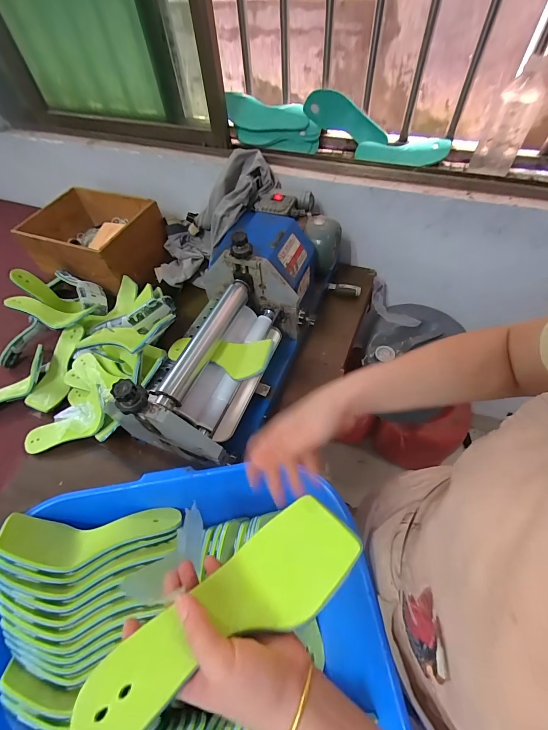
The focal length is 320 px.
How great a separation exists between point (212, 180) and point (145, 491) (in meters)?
0.92

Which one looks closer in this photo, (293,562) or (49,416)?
(293,562)

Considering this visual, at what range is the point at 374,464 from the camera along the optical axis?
129.6 cm

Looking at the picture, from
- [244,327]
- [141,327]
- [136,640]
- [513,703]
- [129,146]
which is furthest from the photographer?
[129,146]

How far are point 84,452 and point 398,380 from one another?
2.186 ft

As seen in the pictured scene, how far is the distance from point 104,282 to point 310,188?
621 millimetres

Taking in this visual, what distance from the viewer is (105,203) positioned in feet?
3.32

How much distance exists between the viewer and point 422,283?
919 mm

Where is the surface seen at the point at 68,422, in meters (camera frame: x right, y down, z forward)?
(-0.444, 0.124, 0.688)

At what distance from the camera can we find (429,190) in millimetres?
757

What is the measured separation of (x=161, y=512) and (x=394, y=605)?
0.34 m

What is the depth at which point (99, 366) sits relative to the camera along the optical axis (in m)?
0.74

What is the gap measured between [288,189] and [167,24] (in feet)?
1.45

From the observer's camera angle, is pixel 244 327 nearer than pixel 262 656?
No

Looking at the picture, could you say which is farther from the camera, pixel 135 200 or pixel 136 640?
pixel 135 200

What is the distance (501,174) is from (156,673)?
1.06 meters

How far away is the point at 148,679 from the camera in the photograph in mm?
224

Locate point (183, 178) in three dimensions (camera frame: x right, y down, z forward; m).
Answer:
(-0.288, -0.593, 1.013)

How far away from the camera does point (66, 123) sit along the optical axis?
991 mm

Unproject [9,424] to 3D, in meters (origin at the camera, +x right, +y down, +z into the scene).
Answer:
(-0.606, 0.137, 0.730)

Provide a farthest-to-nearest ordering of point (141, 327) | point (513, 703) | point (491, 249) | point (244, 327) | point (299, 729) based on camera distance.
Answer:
point (491, 249)
point (244, 327)
point (141, 327)
point (299, 729)
point (513, 703)

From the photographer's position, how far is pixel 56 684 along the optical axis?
398 mm

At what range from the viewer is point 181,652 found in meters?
0.23
